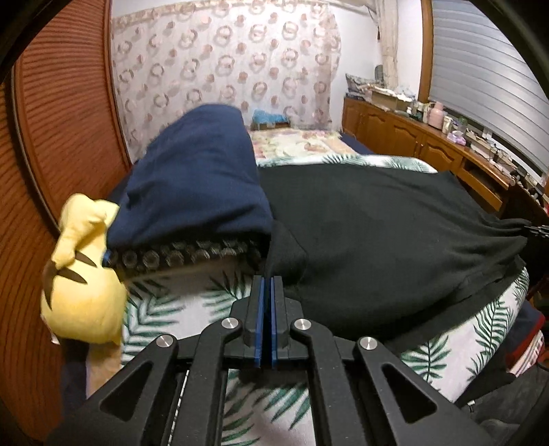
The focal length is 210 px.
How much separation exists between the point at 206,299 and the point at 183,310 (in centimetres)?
2.4

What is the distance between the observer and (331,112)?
2.00 metres

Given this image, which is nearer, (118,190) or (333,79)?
(118,190)

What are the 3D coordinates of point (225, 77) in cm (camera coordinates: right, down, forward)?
(-39.4, -139.2, 152.4)

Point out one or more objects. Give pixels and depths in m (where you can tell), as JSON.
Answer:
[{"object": "leaf-print sheet", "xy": [165, 309], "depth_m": 0.163}, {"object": "black garment", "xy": [377, 233], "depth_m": 0.231}, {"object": "yellow plush toy", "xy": [82, 274]}, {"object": "slatted wooden door", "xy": [62, 137]}]

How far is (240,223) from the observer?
0.17m

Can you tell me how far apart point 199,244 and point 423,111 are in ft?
7.04

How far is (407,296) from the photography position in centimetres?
16.1

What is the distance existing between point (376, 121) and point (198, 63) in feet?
5.58

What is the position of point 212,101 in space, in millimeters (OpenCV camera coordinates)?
(-516, -1196, 1638)

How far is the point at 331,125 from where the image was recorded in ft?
6.95

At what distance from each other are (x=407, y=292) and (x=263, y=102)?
207.9 cm

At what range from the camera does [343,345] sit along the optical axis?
70mm

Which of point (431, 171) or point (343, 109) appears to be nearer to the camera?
point (431, 171)

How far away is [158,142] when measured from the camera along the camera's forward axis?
0.939 ft

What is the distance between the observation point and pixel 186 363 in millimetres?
62

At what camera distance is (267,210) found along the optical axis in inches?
7.48

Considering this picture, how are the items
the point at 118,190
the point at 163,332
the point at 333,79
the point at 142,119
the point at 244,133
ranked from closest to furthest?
1. the point at 163,332
2. the point at 244,133
3. the point at 118,190
4. the point at 142,119
5. the point at 333,79
